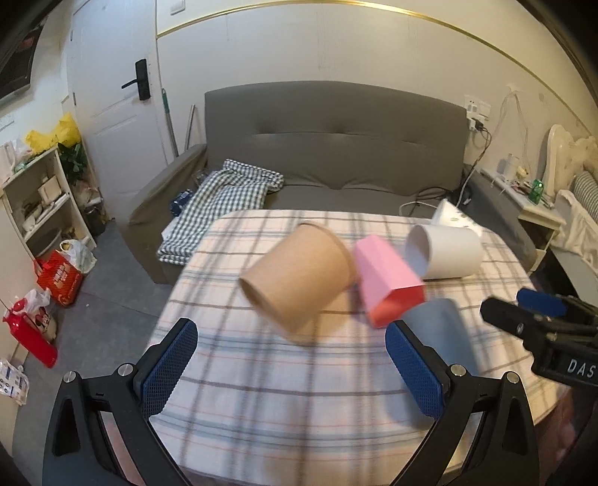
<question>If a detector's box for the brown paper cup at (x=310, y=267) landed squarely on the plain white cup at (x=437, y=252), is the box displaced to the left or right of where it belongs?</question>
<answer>right</answer>
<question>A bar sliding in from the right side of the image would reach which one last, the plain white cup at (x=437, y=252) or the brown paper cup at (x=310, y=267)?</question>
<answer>the brown paper cup</answer>
